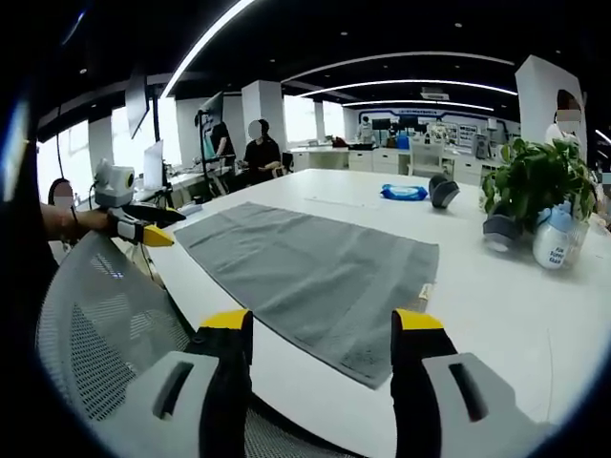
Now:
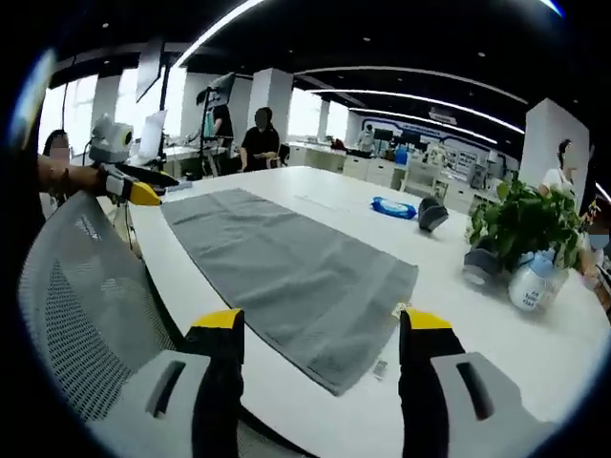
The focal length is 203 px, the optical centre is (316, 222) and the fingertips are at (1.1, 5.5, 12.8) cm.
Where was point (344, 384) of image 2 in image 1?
[380, 376]
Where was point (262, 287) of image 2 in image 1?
[284, 292]
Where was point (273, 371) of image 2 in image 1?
[304, 372]
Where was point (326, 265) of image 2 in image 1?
[346, 259]
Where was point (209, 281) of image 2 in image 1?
[231, 295]
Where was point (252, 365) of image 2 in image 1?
[283, 370]
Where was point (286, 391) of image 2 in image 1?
[321, 391]
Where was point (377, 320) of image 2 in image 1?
[405, 304]
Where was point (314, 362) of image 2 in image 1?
[346, 357]
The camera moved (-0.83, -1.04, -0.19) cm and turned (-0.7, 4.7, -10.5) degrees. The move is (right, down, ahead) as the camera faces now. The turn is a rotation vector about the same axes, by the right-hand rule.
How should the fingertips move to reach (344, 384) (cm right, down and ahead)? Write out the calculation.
Match in image 1: (380, 376)
Lens distortion: too large to triangulate
Depth by eye ≈ 17.5 cm
Right of the camera ≈ 3.2 cm
Down from the camera ≈ 18.6 cm
Offset = (right, down, depth) - fingertips = (3.2, 18.6, 17.5) - (1.1, 5.5, 12.8) = (2.1, 13.1, 4.7) cm
If I closed now, would that point be between the fingertips? no
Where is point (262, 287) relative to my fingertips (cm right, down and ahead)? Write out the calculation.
Match in image 1: (284, 292)
Lens distortion: small
Corrected for the turn = (284, 292) rotated by (0.7, -4.7, 10.5) degrees = (255, 282)
Shift in x = 255 - 262 = -7 px, too small to triangulate
Depth by eye ≈ 30.4 cm
Right of the camera ≈ -8.7 cm
Down from the camera ≈ 10.5 cm
Offset = (right, down, depth) - fingertips = (-8.7, 10.5, 30.4) - (1.1, 5.5, 12.8) = (-9.8, 5.0, 17.6) cm
If I closed now, would that point be between the fingertips? no
